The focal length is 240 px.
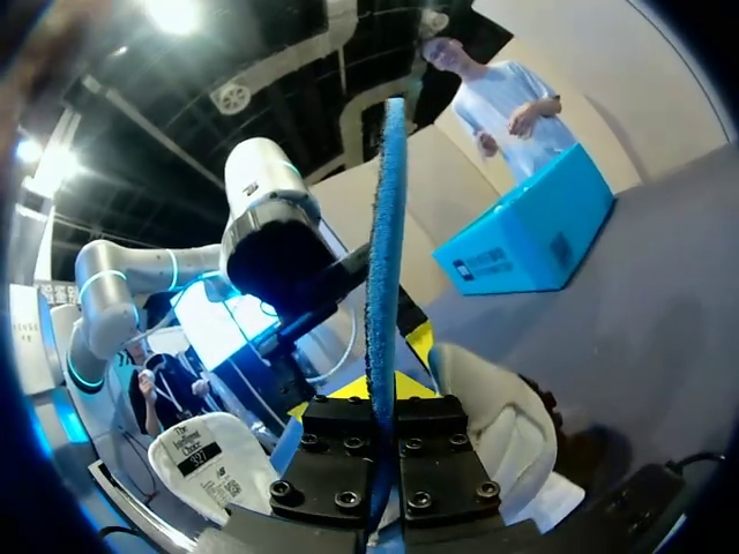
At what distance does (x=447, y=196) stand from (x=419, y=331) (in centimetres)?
210.6

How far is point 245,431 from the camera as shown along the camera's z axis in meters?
0.117

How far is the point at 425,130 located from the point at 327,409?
8.402ft

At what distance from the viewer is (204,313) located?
1.452m

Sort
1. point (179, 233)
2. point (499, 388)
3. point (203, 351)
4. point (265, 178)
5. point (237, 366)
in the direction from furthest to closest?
point (179, 233)
point (237, 366)
point (203, 351)
point (265, 178)
point (499, 388)

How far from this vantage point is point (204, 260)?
0.520 meters

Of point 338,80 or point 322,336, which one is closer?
point 322,336

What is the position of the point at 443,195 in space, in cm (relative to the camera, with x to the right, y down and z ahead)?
(51.7, -78.9, 202.8)

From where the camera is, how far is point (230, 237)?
0.137 m

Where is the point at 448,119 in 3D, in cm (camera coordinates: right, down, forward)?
(60.3, -158.7, 189.7)

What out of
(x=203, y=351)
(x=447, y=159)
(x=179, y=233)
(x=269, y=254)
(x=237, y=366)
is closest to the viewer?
(x=269, y=254)

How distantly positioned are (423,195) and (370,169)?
0.539 m

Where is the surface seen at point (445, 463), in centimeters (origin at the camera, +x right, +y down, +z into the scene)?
(1.6, 4.9, 5.2)

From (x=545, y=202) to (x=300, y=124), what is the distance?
13.921 feet

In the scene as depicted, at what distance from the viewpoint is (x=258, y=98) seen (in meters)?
2.389

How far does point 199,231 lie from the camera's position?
3491mm

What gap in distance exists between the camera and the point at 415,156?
2045 millimetres

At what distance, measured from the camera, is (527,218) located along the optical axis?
10.69 inches

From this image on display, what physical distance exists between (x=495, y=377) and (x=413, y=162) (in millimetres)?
2282

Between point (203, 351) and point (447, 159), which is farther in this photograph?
point (447, 159)

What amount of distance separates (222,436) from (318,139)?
184.35 inches

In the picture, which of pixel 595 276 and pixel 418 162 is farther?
pixel 418 162

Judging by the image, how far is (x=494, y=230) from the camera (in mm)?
334
